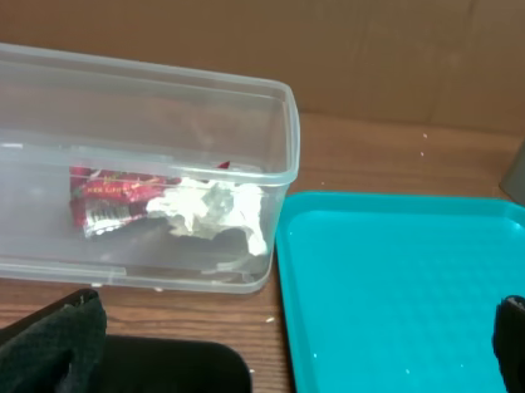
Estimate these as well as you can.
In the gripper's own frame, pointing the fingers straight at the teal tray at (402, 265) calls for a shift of 90 millimetres right and 165 millimetres down.
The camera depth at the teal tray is 363 millimetres.
